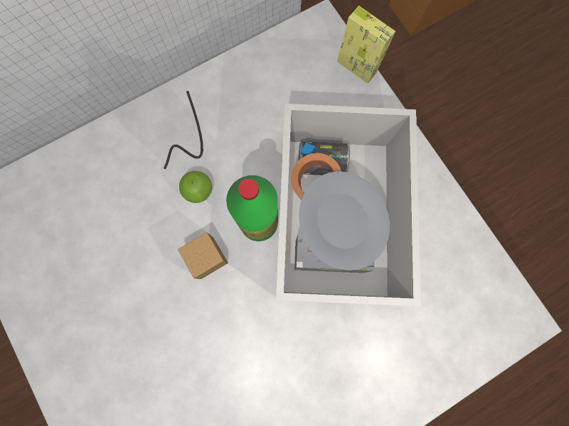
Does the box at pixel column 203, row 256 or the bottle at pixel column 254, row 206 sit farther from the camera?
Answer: the box
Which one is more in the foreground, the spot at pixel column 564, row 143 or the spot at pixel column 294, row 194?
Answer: the spot at pixel column 294, row 194
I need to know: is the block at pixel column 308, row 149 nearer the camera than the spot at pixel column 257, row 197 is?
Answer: no
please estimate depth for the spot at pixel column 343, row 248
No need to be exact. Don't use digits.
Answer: seven hundred forty-one millimetres
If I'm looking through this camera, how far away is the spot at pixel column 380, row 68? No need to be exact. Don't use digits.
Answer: one thousand nine hundred fifty-two millimetres
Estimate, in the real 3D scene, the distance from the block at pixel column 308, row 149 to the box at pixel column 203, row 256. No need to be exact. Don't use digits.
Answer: three hundred fifteen millimetres
